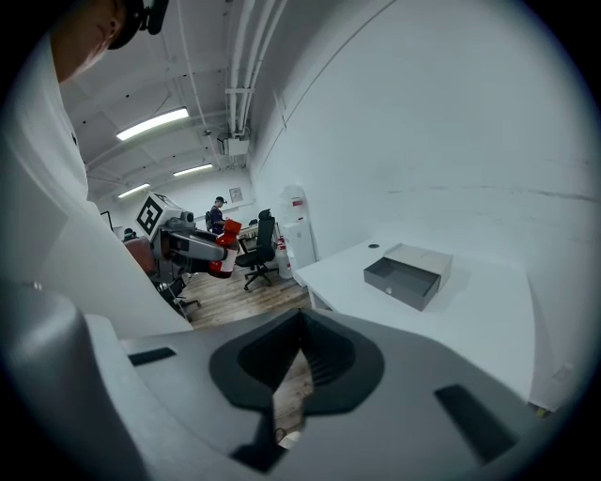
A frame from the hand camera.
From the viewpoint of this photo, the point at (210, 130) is 210.1 cm away.
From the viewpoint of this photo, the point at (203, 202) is 382.7 cm away.
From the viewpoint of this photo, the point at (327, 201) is 116.8 cm away.
